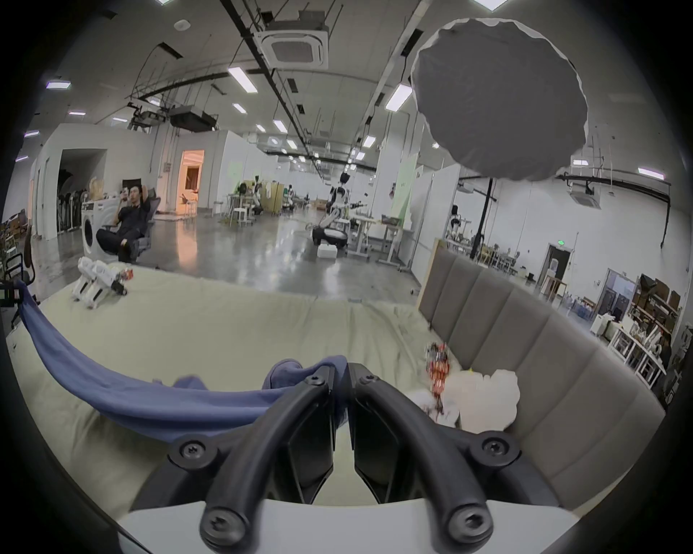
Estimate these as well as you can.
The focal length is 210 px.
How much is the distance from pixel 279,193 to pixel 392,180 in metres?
I get 3.61 m.
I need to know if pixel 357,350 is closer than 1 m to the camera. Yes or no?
yes
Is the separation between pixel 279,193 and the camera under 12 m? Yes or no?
yes
